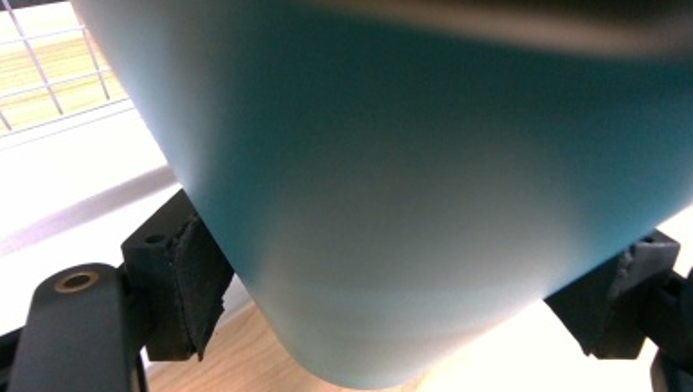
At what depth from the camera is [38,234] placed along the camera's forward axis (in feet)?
0.569

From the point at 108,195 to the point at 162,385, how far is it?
0.095 meters

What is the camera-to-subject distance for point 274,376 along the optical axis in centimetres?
16.5

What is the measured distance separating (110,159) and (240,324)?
0.112 meters

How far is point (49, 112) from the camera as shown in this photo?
9.50 inches

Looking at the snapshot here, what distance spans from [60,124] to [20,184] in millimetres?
44

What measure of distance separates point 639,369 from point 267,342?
18.8 cm

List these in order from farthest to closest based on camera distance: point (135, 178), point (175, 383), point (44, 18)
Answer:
point (44, 18) > point (135, 178) > point (175, 383)

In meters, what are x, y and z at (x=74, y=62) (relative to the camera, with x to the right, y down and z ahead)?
(-0.193, -0.095, 0.279)

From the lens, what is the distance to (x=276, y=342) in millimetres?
175

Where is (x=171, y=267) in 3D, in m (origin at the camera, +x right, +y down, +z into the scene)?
(-0.033, 0.013, 0.073)

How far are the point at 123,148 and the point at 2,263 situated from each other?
3.01 inches

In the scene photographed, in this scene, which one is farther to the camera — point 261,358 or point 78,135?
point 78,135

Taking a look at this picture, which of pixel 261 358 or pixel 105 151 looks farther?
pixel 105 151

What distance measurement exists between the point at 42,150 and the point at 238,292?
0.128 m

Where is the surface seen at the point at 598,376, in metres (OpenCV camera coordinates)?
(0.125, 0.090, 0.189)

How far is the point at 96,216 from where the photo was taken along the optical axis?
0.603 feet

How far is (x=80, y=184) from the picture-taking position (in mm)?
194

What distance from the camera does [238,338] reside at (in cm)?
17.2

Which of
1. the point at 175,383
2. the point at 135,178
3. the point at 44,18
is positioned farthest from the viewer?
the point at 44,18

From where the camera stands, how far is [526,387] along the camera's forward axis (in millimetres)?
180

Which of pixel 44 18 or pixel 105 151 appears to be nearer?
pixel 105 151

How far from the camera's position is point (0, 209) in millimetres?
178
